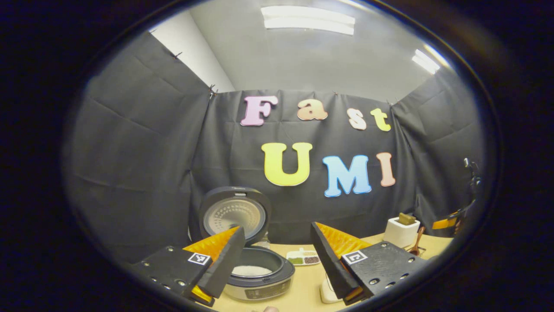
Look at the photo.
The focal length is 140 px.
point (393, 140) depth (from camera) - 1004 millimeters
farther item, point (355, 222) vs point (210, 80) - point (210, 80)
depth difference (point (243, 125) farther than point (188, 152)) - 188 millimeters
